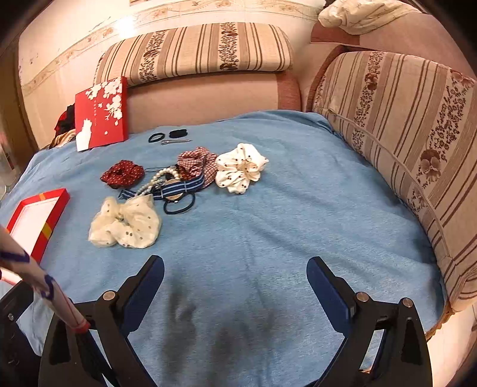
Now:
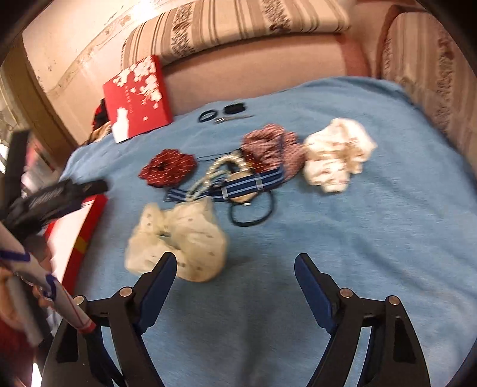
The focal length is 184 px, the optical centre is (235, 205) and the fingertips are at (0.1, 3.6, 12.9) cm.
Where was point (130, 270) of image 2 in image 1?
[92, 241]
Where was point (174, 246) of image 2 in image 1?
[125, 224]
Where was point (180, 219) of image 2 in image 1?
[131, 205]
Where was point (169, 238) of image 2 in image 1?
[122, 220]
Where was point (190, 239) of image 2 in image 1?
[136, 218]
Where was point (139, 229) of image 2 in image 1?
[100, 214]
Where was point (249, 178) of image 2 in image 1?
[178, 183]
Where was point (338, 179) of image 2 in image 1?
[238, 183]
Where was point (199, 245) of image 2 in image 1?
[142, 222]
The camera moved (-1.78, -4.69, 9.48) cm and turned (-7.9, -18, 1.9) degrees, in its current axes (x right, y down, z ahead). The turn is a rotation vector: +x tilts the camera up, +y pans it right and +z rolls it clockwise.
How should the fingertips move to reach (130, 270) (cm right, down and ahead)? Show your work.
Same point in image 1: (92, 241)
Lens distortion: noticeable, but triangulation still works here
Without the rotation = (92, 241) rotated by (7.9, 18, -1.9) degrees = (171, 214)
Parallax in y = 214 − 270 = -56 px
Pixels from centre = 214 − 205 = 9 px
Depth = (focal length × move down − pixels from centre × move ahead) / parallax = (184 × (-4.69) − 9 × 9.48) / (-56) = (-862.96 − 85.32) / (-56) = -948.28 / (-56) = 16.9 cm
Right of the camera ≈ -11.6 cm
Down from the camera ≈ 7.1 cm
Offset = (right, down, depth) − fingertips = (-11.6, 7.1, 16.9) − (0.1, 3.6, 12.9) = (-11.7, 3.5, 4.0) cm
Would closing now pinch that exact spot? no
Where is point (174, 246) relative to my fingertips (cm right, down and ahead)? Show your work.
Same point in image 1: (125, 224)
Lens distortion: noticeable, but triangulation still works here
Without the rotation = (125, 224) rotated by (7.9, 18, -1.9) degrees = (194, 200)
Parallax in y = 200 − 246 = -46 px
Pixels from centre = 200 − 205 = -5 px
Depth = (focal length × move down − pixels from centre × move ahead) / parallax = (184 × (-4.69) − (-5) × 9.48) / (-46) = (-862.96 − (-47.4)) / (-46) = -815.56 / (-46) = 17.7 cm
Right of the camera ≈ -6.2 cm
Down from the camera ≈ 4.2 cm
Offset = (right, down, depth) − fingertips = (-6.2, 4.2, 17.7) − (0.1, 3.6, 12.9) = (-6.3, 0.6, 4.8) cm
Would closing now pinch that exact spot? no
